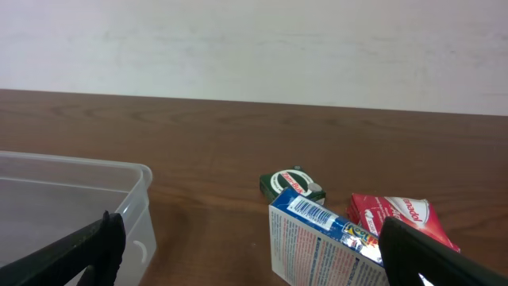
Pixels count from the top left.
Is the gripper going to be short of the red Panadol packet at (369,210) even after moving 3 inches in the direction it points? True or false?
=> true
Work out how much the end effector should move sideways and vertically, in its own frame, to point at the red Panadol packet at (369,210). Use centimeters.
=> It's 12.8 centimeters to the right and 11.3 centimeters down.
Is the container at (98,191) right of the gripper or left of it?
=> Left, judging by the image.
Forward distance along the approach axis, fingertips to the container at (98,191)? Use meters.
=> I'd say 0.151 meters.
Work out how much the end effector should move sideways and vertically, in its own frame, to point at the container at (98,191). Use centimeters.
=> The alignment correction needed for the container at (98,191) in the end effector's frame is 16.3 centimeters to the left and 8.8 centimeters down.
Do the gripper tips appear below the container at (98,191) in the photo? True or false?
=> True.
